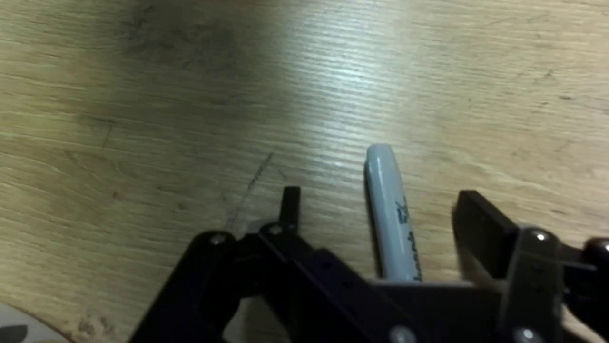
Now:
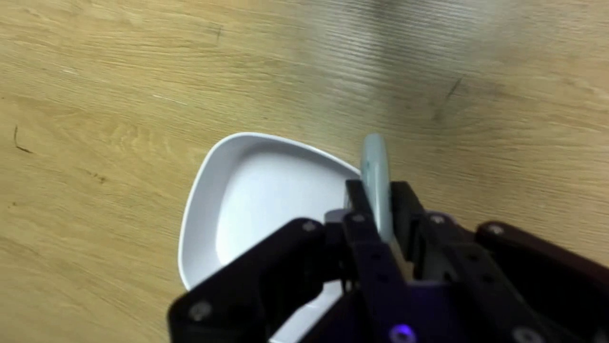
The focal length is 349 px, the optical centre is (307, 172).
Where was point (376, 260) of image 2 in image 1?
on the gripper
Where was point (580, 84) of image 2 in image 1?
[467, 160]
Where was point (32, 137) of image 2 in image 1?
out of view
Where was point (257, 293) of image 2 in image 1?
on the gripper
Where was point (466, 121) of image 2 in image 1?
hidden
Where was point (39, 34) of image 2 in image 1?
out of view
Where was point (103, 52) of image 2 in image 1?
out of view
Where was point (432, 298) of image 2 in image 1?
on the gripper
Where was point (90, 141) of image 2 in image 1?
out of view
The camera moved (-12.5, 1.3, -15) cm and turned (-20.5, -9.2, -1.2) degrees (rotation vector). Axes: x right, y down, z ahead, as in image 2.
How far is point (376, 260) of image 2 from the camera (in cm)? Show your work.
In image 1: it moves with the camera, so can't triangulate
Estimated depth ~ 9.7 cm
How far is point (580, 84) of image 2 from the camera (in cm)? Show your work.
In image 1: (467, 160)
Lens distortion: small
Without the rotation = (467, 160) rotated by (20.5, 9.2, 1.2) degrees = (561, 24)
Shift in y = 24 - 84 = -60 px
Pixels from centre = 24 - 172 = -148 px
Depth = (focal length * move down - pixels from centre * move ahead) / shift = (349 * 1.3 - (-148) * (-15)) / (-60) = (453.7 - 2220) / (-60) = -1766.3 / (-60) = 29.4 cm
